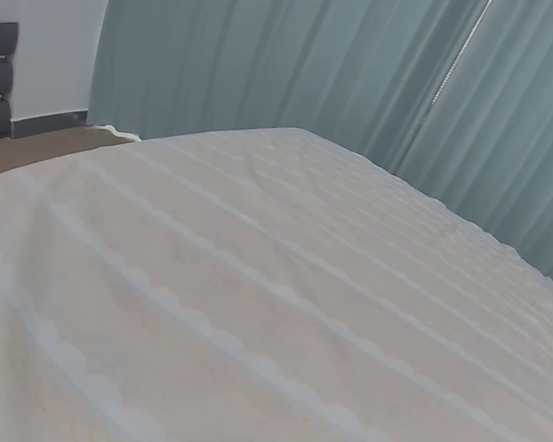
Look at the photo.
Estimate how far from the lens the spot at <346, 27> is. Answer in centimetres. approximately 112.0 centimetres
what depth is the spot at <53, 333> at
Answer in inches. approximately 6.2 inches
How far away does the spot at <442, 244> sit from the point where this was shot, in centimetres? approximately 53.2 centimetres
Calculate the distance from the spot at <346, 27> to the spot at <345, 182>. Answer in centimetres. approximately 82.5 centimetres
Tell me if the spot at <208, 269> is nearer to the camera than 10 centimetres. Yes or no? no
